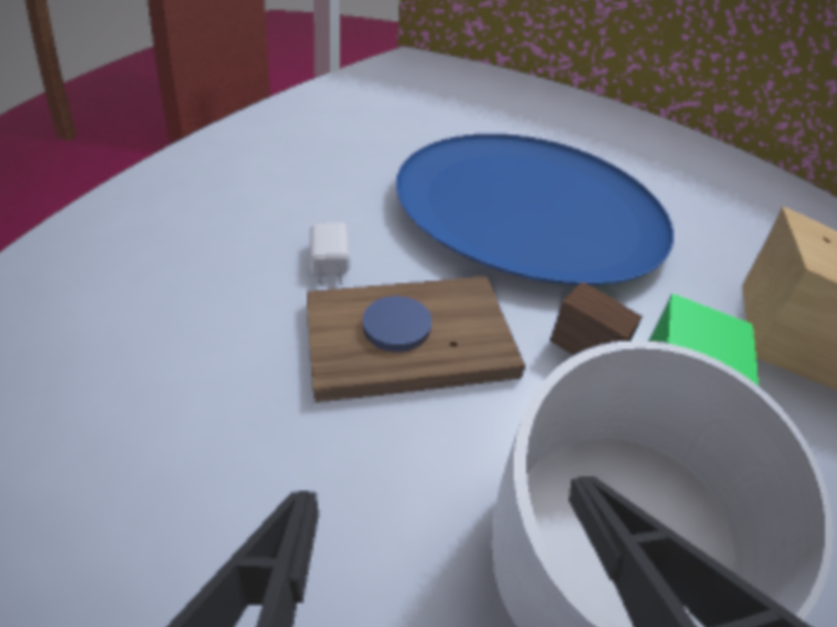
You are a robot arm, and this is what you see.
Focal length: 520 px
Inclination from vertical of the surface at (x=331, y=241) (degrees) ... 88
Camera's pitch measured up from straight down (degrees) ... 47
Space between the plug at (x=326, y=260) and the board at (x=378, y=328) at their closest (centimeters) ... 0.8
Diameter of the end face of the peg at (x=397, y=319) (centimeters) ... 3.8
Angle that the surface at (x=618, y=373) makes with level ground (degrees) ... 89
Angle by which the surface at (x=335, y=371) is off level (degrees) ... 0
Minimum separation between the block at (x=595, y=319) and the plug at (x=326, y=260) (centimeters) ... 13.0
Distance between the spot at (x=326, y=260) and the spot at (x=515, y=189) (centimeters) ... 18.8
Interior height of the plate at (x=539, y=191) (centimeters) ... 1.2
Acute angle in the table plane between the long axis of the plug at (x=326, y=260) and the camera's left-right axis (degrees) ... 81
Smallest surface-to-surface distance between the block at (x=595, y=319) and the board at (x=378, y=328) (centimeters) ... 2.5
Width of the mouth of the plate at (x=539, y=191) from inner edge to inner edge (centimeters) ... 22.7
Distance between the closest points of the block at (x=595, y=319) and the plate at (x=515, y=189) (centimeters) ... 1.8
